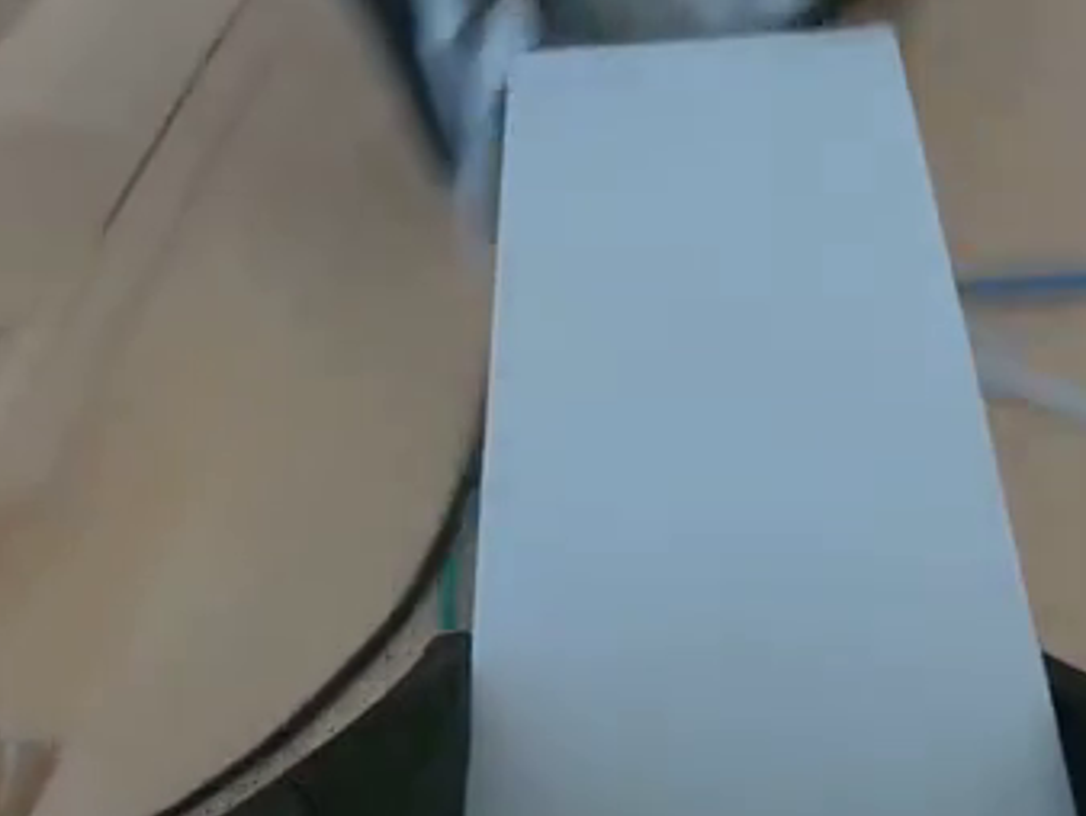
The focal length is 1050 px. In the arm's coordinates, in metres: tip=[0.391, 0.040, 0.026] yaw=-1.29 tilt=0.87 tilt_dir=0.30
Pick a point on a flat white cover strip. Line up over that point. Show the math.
Flat white cover strip: at (747, 547)
Where the gripper would land: (764, 694)
Offset right in the image: about -0.003 m
Offset up in the image: about 0.007 m
Image right, in the arm's axes = (cos(yaw), sin(yaw)) = (cos(-1.29), sin(-1.29)) = (0.277, -0.961)
Image up, in the arm's axes = (-sin(yaw), cos(yaw)) = (0.961, 0.277)
Move = offset right * image right + offset up * image up = -0.003 * (0.277, -0.961) + 0.007 * (0.961, 0.277) = (0.006, 0.005) m
Goal = tip + move = (0.391, 0.040) + (0.006, 0.005) = (0.397, 0.045) m
Distance to move = sqrt(0.006^2 + 0.005^2) = 0.008 m
Lined up before the move (within 0.02 m)? 0.008 < 0.02, so yes
